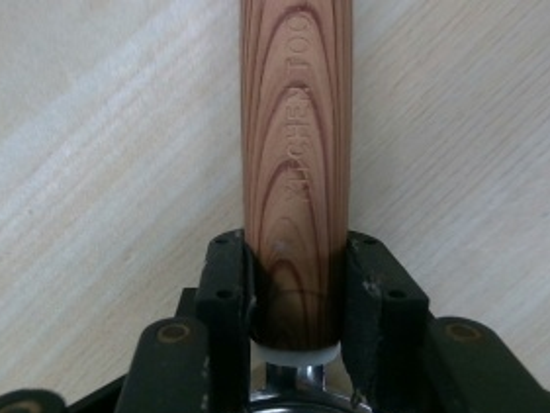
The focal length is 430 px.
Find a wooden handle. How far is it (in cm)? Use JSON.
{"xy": [294, 32], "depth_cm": 7.9}
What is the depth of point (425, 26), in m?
0.106
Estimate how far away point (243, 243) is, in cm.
9.5
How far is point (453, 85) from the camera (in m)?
0.109
